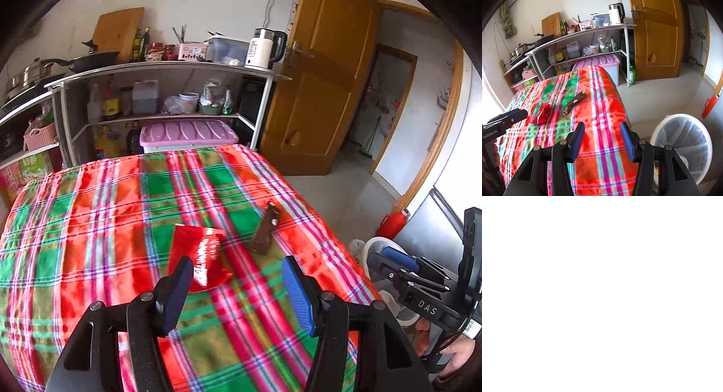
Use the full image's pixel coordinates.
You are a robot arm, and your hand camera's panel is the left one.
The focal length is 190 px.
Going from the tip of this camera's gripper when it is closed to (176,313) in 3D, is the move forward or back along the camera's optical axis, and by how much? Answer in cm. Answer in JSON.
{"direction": "back", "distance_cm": 5.3}

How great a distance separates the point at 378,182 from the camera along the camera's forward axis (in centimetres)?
198.4

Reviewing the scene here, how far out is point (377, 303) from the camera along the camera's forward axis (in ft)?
0.204

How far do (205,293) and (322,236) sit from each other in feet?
0.635

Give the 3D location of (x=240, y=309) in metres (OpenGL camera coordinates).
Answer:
(0.002, -0.099, -0.169)

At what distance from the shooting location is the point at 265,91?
78.7 cm

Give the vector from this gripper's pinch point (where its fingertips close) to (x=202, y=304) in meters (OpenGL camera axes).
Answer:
(-0.036, -0.057, -0.034)

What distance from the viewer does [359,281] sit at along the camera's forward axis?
0.213 meters

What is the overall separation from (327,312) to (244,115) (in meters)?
1.225

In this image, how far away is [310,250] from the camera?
0.238 m

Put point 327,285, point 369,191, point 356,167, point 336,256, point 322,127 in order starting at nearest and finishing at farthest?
point 327,285 → point 336,256 → point 322,127 → point 369,191 → point 356,167

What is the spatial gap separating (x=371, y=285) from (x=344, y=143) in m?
2.953

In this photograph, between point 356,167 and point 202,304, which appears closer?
point 202,304

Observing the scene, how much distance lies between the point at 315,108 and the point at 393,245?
1.056 meters

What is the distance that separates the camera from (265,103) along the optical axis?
828mm

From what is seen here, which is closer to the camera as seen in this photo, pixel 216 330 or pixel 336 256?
pixel 216 330

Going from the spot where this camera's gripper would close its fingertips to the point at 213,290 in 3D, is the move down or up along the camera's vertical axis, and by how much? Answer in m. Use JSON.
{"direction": "down", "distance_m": 0.047}

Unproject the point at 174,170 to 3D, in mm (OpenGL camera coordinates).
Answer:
(-115, 74, -315)

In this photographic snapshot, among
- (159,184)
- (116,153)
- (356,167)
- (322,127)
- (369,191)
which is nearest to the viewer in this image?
(159,184)

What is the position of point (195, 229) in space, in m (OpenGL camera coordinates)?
(-0.052, -0.023, -0.222)

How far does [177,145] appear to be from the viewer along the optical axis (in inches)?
33.11

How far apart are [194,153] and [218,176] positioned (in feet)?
0.288

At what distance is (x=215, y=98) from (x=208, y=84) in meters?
0.143

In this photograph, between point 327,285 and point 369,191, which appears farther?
point 369,191

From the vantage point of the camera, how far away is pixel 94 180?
25.1cm

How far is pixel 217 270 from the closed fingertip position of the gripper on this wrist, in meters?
0.066

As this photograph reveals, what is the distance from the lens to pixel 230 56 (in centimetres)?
75.1
